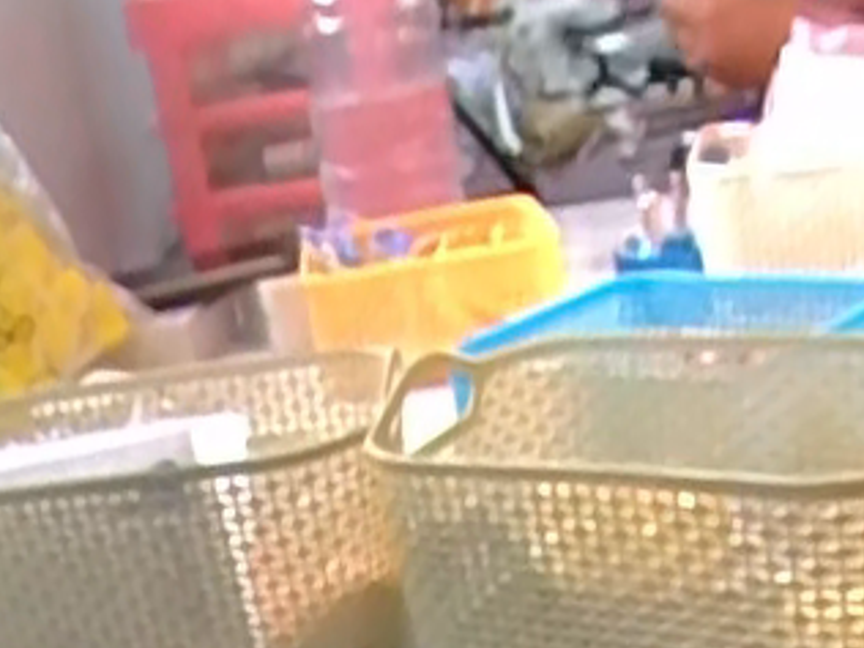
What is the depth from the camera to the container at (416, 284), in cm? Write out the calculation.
Edge pixels: (302, 305), (565, 251)
Physical span across the line of sight ~ 14.8 cm
Span in pixels = sqrt((565 - 302)**2 + (305 - 251)**2) = 268 px
Focal length ~ 1610 px
Depth = focal length * physical span / span in pixels = 1610 * 14.8 / 268 = 88.9 cm
